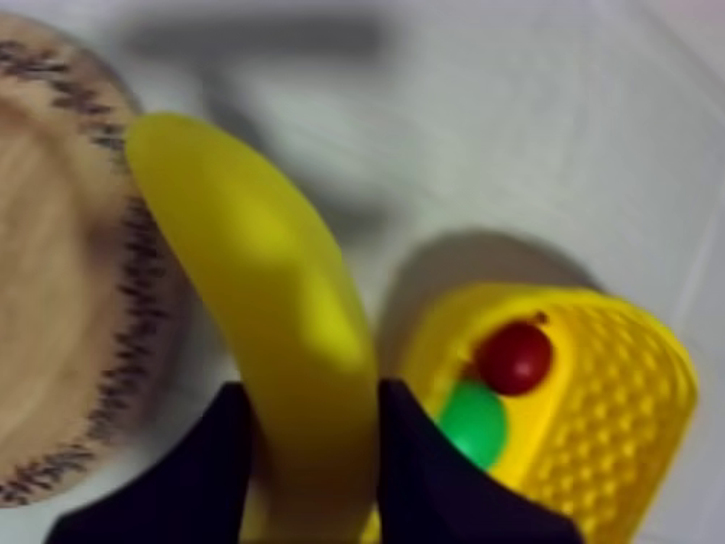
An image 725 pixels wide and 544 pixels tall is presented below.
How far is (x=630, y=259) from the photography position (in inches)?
14.56

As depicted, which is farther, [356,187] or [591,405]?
[591,405]

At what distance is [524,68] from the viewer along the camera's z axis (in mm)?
330

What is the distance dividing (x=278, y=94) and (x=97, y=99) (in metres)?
0.100

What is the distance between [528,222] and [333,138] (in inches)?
5.27

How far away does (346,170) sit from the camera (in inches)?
12.35

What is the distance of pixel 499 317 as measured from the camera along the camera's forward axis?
234 millimetres

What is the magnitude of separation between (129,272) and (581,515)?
0.319 meters

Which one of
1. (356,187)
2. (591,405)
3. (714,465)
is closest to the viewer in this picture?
(356,187)

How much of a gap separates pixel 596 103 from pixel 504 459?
0.826ft

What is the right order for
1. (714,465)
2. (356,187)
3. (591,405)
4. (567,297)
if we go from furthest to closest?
(714,465), (591,405), (356,187), (567,297)

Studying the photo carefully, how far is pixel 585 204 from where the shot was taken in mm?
354

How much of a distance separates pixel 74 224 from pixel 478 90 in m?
0.247

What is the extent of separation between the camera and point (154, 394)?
0.294m

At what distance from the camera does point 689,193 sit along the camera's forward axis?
0.377 meters

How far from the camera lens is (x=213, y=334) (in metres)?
0.308

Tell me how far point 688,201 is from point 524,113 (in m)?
0.161

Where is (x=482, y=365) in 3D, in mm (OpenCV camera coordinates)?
(70, 54, 320)

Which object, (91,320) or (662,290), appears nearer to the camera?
(91,320)

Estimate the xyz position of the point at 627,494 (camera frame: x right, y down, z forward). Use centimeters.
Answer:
(16.8, 13.9, 30.7)

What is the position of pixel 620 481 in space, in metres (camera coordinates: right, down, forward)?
(0.167, 0.133, 0.316)

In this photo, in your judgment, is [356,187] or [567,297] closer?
[567,297]

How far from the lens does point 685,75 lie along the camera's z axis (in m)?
0.362
